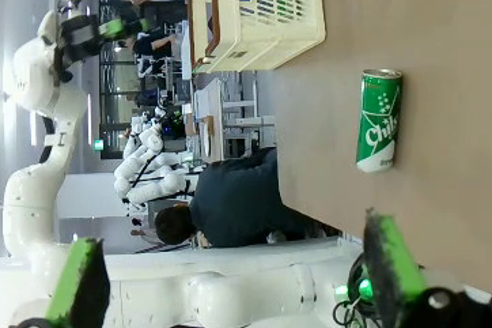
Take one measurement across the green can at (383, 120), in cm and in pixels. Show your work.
True size ≈ 4.9 cm
Edges: (360, 119), (397, 122)
Apparent size = √((397 − 360)² + (122 − 119)²) = 37 px
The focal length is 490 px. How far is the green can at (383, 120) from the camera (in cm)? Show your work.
Distance = focal length × true size / apparent size = 490 × 4.9 / 37 = 64.9 cm
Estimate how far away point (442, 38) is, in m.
0.529
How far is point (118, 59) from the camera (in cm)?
492.5
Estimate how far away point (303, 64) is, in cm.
100.3
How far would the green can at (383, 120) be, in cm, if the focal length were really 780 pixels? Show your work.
Distance = focal length × true size / apparent size = 780 × 4.9 / 37 = 103.3 cm
